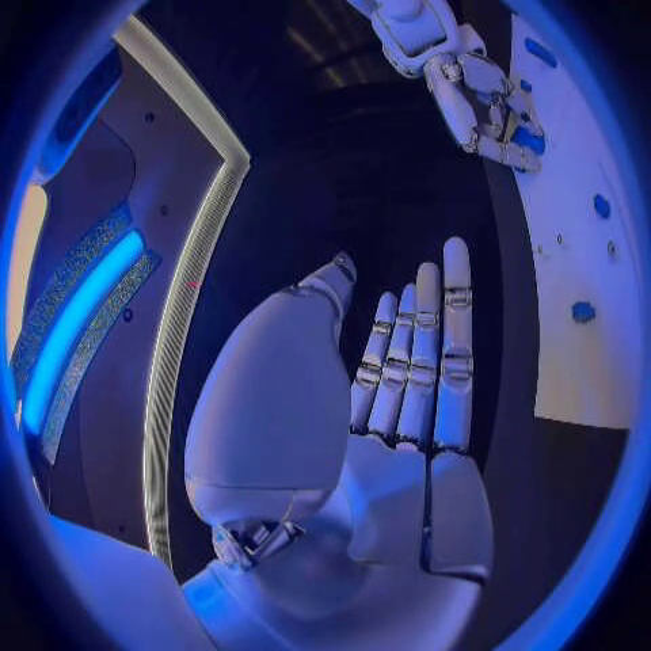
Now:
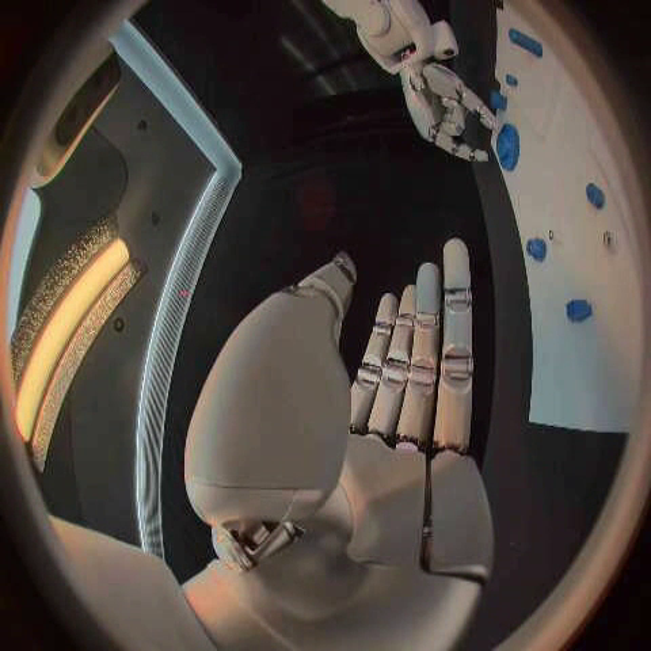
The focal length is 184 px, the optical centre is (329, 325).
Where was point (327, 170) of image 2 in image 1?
[336, 163]
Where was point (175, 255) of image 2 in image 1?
[183, 246]
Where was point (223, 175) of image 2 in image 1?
[231, 166]
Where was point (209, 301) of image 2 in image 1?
[217, 292]
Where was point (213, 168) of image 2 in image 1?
[221, 160]
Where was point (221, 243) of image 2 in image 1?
[230, 234]
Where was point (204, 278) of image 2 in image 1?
[212, 269]
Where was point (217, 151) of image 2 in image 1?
[225, 142]
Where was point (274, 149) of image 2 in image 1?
[282, 141]
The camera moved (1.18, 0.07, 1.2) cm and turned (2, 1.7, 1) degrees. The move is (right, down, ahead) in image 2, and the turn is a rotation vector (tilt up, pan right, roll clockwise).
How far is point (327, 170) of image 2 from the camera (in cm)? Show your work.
Same point in image 1: (336, 163)
Lens distortion: too large to triangulate
Depth by eye ≈ 87.7 cm
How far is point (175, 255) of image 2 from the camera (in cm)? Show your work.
Same point in image 1: (183, 246)
Lens distortion: too large to triangulate
Depth by eye ≈ 96.8 cm
